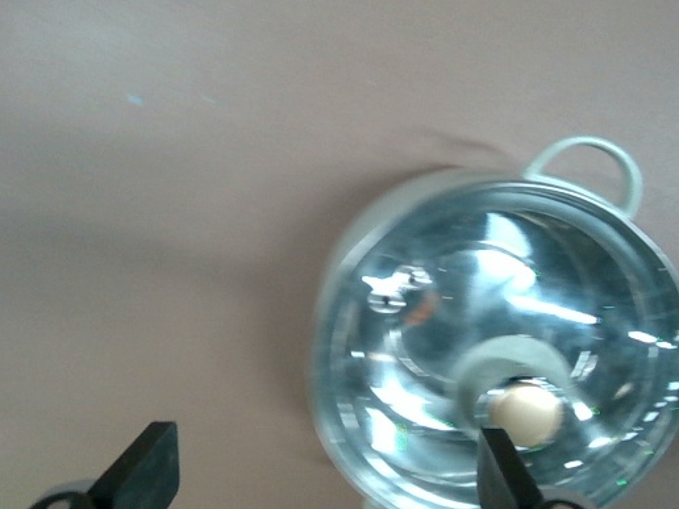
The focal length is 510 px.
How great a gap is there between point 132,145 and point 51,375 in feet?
0.74

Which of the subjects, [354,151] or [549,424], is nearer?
[549,424]

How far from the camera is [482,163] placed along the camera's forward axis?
42.7 centimetres

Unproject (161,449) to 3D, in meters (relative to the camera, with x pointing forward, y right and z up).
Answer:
(0.139, -0.048, -0.053)

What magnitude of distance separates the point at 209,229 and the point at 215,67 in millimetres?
134

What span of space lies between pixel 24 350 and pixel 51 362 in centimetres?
2.7

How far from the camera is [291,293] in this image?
1.484ft

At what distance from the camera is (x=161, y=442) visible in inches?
5.43

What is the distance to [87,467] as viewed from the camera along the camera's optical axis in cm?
48.9

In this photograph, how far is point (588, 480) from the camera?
329 millimetres

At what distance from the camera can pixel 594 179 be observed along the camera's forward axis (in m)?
0.42

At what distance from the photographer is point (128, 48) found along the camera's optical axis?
1.386ft

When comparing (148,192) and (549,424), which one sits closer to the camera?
(549,424)

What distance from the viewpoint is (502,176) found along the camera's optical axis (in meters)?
0.31

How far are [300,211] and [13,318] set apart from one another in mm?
278

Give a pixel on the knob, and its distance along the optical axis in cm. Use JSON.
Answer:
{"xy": [525, 414], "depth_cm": 25.8}

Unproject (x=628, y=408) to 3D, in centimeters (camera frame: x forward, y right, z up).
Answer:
(33.1, 19.4, -10.3)
